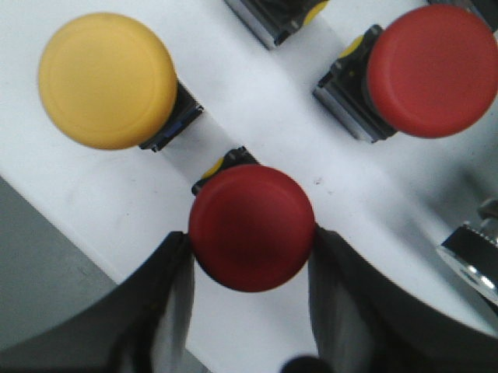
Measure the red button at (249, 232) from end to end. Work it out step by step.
True size ≈ 3.8 cm
Endpoints: (242, 290), (259, 166)
Size in pixels = √((259 − 242)² + (290 − 166)²) = 125 px
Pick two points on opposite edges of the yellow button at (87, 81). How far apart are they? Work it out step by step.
True size ≈ 3.8 cm
Endpoints: (39, 81), (177, 81)
Size in pixels = 177 − 39 = 138 px
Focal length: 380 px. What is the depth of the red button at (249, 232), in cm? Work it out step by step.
Depth = focal length × true size ÷ size in pixels = 380 × 3.8 ÷ 125 = 11.6 cm
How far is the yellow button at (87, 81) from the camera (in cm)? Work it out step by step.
Depth = focal length × true size ÷ size in pixels = 380 × 3.8 ÷ 138 = 10.5 cm
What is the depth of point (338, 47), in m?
0.181
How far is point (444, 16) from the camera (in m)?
0.108
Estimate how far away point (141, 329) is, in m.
0.068
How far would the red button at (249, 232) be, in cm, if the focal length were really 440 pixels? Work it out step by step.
Depth = focal length × true size ÷ size in pixels = 440 × 3.8 ÷ 125 = 13.4 cm
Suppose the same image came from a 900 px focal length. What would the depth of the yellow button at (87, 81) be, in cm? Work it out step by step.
Depth = focal length × true size ÷ size in pixels = 900 × 3.8 ÷ 138 = 24.8 cm
